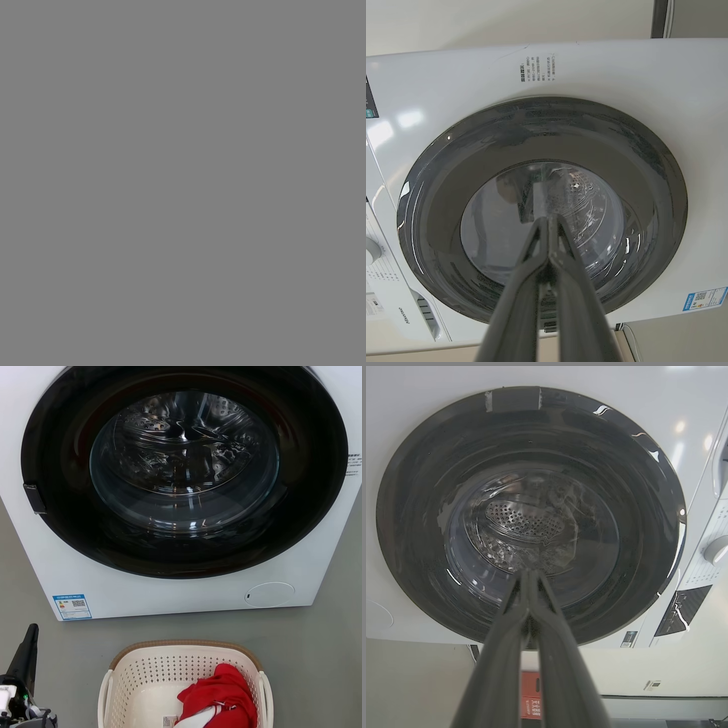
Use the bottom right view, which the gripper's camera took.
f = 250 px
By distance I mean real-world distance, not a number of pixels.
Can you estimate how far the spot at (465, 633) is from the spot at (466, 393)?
432 millimeters.
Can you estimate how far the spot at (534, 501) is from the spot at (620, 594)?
229 millimeters.
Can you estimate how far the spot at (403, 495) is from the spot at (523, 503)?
179 millimeters.
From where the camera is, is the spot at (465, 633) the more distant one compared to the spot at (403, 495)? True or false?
True.
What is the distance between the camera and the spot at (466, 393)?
273 millimeters.
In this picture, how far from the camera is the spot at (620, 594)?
450 millimeters.
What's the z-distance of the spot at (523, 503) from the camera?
398 millimeters.
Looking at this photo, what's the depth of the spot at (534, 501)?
393 millimeters.
